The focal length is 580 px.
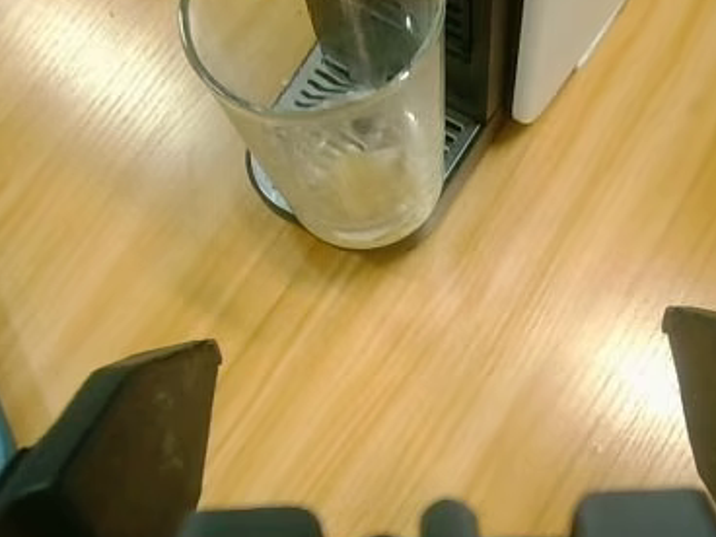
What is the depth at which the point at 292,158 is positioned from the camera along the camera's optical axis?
0.634 feet

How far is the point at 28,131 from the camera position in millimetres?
321

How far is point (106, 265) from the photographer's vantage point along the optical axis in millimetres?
284

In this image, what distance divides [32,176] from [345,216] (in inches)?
6.81

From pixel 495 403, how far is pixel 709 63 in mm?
193

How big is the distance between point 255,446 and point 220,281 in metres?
0.08

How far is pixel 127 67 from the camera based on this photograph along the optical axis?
0.33m

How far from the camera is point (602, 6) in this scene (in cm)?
27.0

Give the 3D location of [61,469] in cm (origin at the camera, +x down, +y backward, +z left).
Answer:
(2.6, -7.6, 3.7)

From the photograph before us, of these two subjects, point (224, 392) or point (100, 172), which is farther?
point (100, 172)

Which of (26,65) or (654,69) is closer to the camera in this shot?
(654,69)

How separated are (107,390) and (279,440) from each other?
0.511 ft

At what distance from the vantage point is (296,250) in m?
0.27

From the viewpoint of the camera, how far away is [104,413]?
8.6 centimetres

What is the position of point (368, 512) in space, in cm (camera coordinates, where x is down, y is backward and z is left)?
(9.6, -21.9, -0.3)

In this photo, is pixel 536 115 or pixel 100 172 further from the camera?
pixel 100 172

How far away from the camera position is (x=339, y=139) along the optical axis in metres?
0.18

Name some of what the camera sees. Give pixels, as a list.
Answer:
- glass (320, 63)
